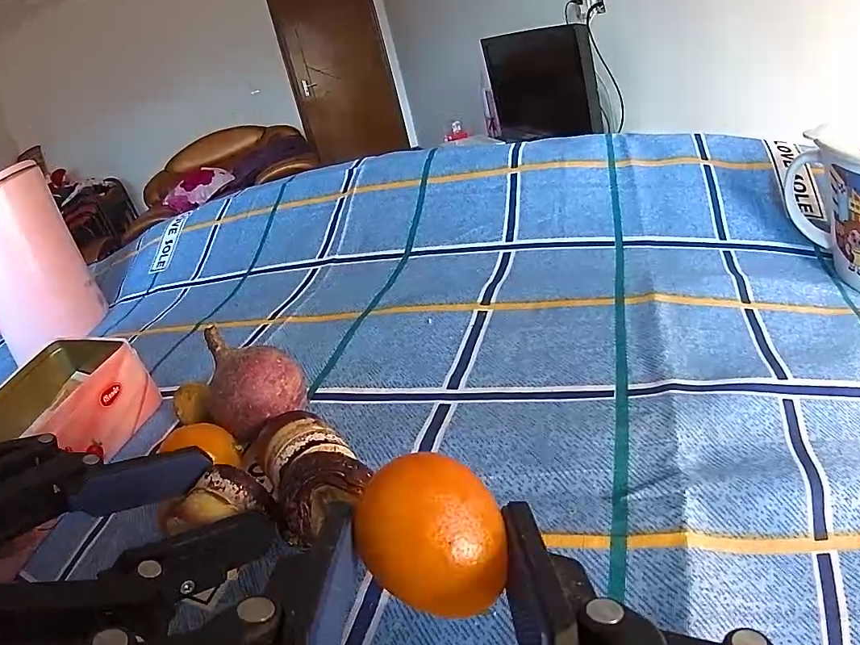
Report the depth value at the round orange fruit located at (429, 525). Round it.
The z-distance from the camera to the round orange fruit located at (429, 525) is 10 centimetres.
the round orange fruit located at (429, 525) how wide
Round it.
To grasp the round orange fruit located at (429, 525), the gripper must open about 3 centimetres.
